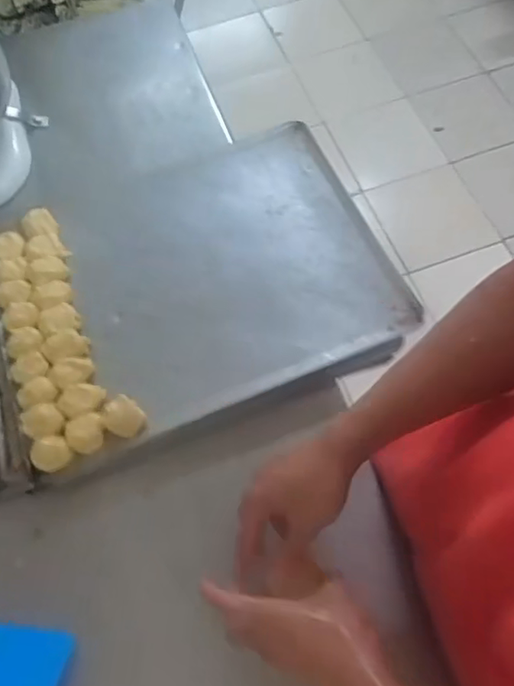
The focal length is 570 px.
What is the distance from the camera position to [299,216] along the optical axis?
70.8 centimetres

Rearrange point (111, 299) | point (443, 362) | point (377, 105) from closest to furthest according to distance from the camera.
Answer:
point (443, 362) → point (111, 299) → point (377, 105)

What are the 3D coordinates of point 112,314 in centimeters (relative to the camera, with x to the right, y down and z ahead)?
(-17.0, -3.8, 65.6)

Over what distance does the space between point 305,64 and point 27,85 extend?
135.2 cm

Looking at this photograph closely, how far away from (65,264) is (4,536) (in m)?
0.304

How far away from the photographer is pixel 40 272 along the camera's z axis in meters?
0.662

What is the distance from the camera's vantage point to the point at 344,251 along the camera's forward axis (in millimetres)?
674

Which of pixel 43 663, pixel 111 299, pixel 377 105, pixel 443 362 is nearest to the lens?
pixel 443 362

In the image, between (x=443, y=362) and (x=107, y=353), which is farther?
(x=107, y=353)

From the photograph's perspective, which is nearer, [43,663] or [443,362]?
[443,362]

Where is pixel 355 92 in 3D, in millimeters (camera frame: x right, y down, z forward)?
(326, -842, 1818)

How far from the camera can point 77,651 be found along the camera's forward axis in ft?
1.866

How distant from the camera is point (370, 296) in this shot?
26.01 inches

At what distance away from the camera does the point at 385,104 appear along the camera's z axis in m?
1.789

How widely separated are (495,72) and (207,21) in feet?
3.518

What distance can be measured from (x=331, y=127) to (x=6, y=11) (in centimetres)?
112.8

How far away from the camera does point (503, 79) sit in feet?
5.967

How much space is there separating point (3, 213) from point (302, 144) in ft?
1.345

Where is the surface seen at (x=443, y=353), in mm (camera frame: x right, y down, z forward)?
(142, 4, 449)

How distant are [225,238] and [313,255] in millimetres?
112

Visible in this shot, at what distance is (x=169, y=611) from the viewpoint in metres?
0.591

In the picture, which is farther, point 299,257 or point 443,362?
point 299,257

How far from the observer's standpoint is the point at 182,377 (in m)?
0.628
